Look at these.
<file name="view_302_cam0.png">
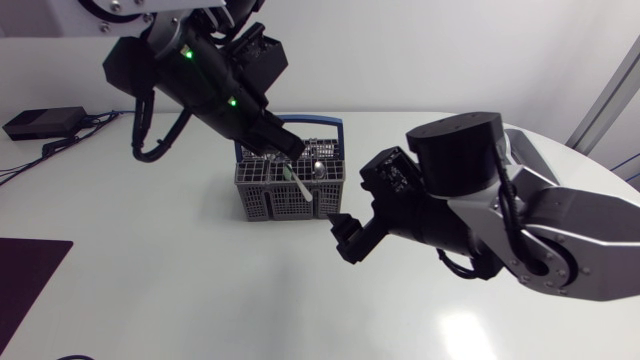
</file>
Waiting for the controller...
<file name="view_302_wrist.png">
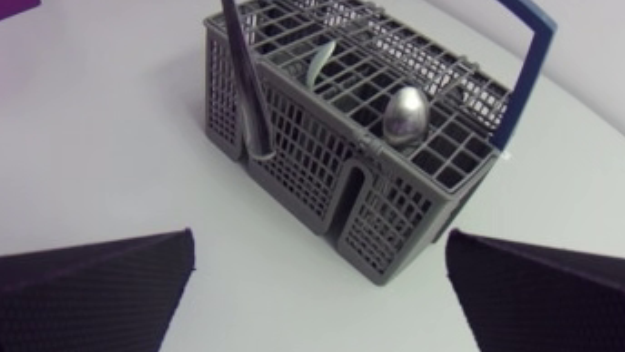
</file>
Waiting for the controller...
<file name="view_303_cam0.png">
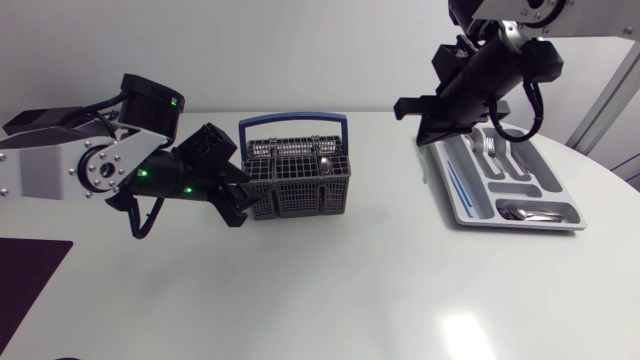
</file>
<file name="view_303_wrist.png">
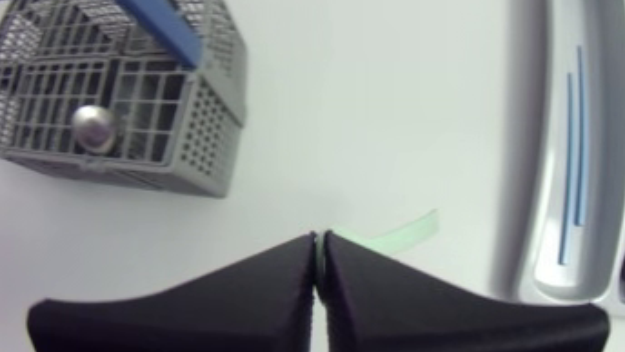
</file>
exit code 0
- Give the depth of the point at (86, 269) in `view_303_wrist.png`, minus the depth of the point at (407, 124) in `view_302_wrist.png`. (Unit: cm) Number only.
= 12.6
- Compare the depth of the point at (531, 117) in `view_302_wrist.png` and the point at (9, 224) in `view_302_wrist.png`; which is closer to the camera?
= point at (9, 224) in `view_302_wrist.png`
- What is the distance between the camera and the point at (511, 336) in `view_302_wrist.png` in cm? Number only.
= 7.0
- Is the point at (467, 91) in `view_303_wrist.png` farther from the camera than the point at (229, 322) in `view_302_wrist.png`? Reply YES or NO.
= YES.
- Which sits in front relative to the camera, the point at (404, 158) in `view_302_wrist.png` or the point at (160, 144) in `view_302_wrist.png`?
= point at (404, 158) in `view_302_wrist.png`
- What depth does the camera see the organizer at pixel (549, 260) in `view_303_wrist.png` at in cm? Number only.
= 30.1
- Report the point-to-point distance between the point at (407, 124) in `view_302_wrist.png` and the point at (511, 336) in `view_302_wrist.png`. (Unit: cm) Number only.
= 16.3
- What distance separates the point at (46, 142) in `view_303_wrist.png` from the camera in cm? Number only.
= 24.5
